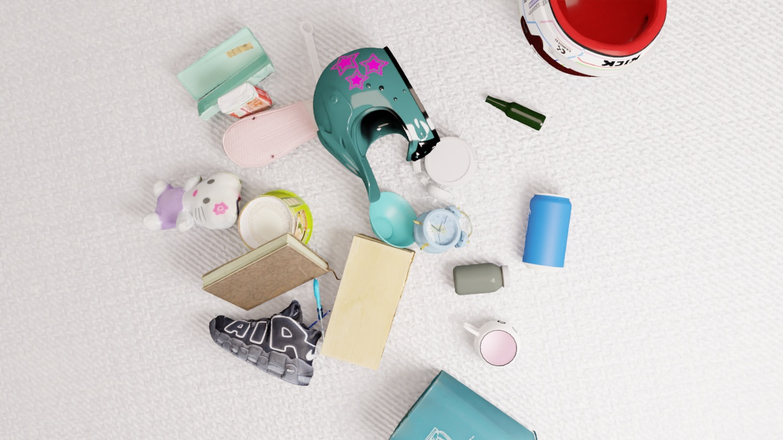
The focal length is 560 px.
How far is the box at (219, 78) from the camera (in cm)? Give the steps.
Edges: (192, 97), (262, 47)
True span across the line of sight ≈ 17.8 cm
Span in the image = √((262 - 192)² + (97 - 47)²) = 86 px
Distance from the camera = focal length · true span / span in the image = 560 · 17.8 / 86 = 115.9 cm
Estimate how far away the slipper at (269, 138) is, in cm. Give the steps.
Edges: (224, 151), (315, 122)
True span across the line of sight ≈ 19.8 cm
Span in the image = √((315 - 224)² + (151 - 122)²) = 96 px
Distance from the camera = focal length · true span / span in the image = 560 · 19.8 / 96 = 115.5 cm
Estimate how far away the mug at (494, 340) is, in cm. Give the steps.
Edges: (464, 328), (514, 329)
True span across the line of sight ≈ 9.8 cm
Span in the image = √((514 - 464)² + (329 - 328)²) = 50 px
Distance from the camera = focal length · true span / span in the image = 560 · 9.8 / 50 = 109.8 cm
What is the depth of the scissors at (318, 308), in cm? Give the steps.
Edges: (314, 279), (322, 337)
True span across the line of sight ≈ 11.9 cm
Span in the image = √((322 - 314)² + (337 - 279)²) = 59 px
Distance from the camera = focal length · true span / span in the image = 560 · 11.9 / 59 = 112.9 cm
